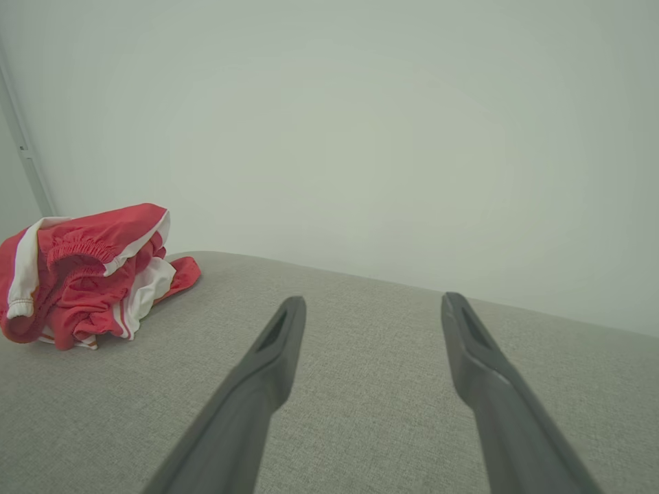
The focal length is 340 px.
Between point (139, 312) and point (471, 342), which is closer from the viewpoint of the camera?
point (471, 342)

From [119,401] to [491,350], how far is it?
0.326 m

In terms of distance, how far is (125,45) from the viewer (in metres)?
0.788

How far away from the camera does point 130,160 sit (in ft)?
3.019

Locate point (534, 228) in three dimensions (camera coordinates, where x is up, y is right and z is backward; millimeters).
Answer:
(32, 339, -526)

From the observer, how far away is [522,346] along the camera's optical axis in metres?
0.323

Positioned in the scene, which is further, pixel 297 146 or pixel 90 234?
pixel 297 146

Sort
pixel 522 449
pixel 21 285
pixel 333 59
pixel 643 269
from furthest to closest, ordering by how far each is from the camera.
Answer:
pixel 333 59, pixel 643 269, pixel 21 285, pixel 522 449

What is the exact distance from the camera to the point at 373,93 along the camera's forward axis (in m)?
0.597

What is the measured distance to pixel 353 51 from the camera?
0.593 meters

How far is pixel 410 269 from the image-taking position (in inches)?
26.04

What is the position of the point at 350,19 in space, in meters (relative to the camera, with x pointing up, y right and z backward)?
(0.375, 0.036, -0.579)

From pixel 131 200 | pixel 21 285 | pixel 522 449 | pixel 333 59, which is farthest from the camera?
pixel 131 200

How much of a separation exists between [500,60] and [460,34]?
7.2 centimetres

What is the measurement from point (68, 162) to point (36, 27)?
0.321 metres

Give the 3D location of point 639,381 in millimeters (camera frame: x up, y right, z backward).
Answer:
(-123, 286, -266)

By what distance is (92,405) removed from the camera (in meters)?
0.292

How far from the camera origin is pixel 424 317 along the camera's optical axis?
38.5cm

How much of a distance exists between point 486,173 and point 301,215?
38.2 centimetres

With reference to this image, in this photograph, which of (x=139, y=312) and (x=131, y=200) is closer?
(x=139, y=312)

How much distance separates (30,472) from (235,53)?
69.7cm

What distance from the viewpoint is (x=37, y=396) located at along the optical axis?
0.309 meters

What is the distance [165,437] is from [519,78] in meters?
0.611
